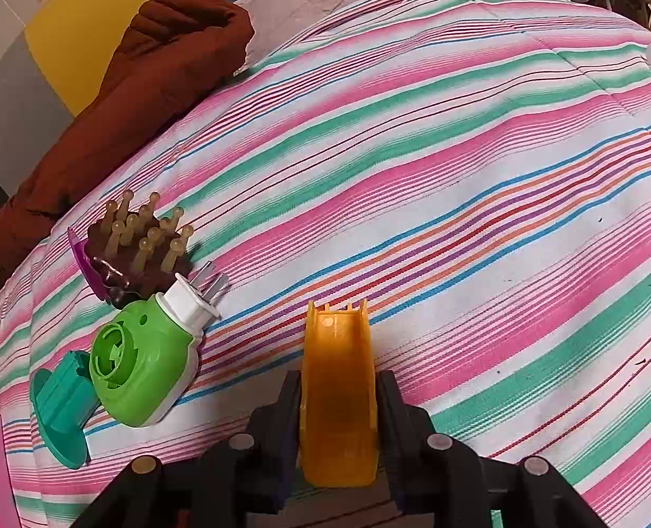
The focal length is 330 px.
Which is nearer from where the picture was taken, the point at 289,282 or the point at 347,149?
the point at 289,282

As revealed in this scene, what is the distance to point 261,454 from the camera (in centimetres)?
7.1

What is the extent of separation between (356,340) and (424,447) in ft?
0.165

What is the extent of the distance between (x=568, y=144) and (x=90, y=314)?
335mm

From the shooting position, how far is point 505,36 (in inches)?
8.02

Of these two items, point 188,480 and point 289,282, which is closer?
point 188,480

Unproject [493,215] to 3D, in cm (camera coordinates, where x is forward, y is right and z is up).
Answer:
(13.8, 7.9, 2.5)

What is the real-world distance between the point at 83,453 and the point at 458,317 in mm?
227

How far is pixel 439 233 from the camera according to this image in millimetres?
143

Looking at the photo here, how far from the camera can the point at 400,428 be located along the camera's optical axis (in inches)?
3.17

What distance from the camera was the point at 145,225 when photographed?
0.155m

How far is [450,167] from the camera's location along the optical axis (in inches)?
6.21

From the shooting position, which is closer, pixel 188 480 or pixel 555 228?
pixel 188 480

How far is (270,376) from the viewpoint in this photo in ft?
0.443

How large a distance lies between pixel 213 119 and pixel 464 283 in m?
0.236

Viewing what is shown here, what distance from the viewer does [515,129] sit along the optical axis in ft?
0.515

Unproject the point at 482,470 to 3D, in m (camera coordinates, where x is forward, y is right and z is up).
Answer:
(0.058, 0.037, -0.048)

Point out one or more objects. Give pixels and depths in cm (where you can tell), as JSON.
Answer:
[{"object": "brown pegged brush", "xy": [145, 246], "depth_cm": 14.4}, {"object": "teal ribbed cup", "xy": [63, 406]}]
